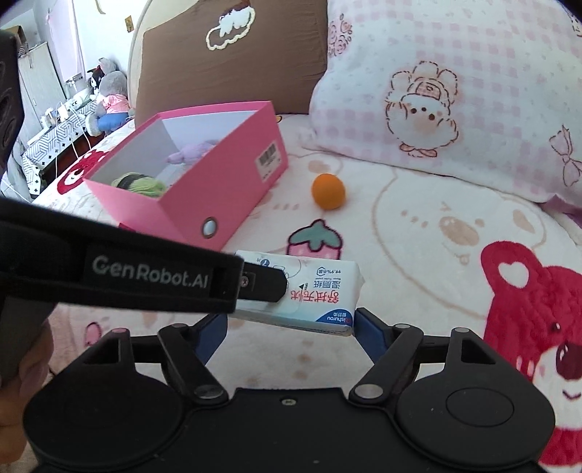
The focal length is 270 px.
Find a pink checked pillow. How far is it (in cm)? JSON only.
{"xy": [469, 91], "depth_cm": 24.3}
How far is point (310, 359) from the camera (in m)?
0.21
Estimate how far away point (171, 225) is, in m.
0.26
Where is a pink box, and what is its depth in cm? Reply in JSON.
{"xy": [219, 191], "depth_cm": 29.6}
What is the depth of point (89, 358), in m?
0.06
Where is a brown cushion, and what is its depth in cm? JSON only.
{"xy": [279, 61], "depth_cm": 41.3}
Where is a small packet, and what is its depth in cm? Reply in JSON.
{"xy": [320, 299], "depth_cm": 13.2}
